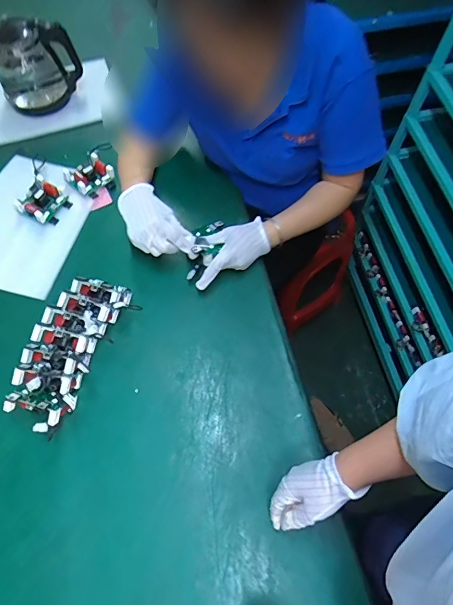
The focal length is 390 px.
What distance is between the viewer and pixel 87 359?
687 millimetres

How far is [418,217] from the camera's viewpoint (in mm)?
1066

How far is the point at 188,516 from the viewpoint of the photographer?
1.989 ft

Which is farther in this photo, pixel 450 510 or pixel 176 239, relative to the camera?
pixel 176 239

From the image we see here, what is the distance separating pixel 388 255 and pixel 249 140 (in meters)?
0.697

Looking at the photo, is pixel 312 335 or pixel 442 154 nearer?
pixel 442 154

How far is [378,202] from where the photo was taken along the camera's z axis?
124.7 centimetres

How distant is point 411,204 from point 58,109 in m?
0.970

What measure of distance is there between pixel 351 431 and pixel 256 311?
2.747 ft

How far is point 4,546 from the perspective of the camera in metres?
0.580

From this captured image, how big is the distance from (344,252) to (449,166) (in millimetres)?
369

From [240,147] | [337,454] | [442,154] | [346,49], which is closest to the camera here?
[337,454]

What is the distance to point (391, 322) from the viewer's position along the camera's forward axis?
1292mm

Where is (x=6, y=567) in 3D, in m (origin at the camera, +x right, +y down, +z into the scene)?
(-0.319, 0.384, 0.573)

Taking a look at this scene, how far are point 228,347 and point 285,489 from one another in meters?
0.260

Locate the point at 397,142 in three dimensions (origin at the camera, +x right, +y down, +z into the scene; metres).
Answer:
(0.467, -0.436, 1.079)

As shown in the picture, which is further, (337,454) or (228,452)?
(228,452)

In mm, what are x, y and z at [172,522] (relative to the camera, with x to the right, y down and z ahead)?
(-83, 335, 602)

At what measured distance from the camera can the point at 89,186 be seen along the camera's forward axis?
33.56 inches

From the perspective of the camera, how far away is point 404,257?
1.172 m

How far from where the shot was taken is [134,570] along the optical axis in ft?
1.914

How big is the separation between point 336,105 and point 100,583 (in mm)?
855

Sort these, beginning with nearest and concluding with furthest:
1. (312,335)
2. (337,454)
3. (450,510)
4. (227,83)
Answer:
1. (450,510)
2. (337,454)
3. (227,83)
4. (312,335)
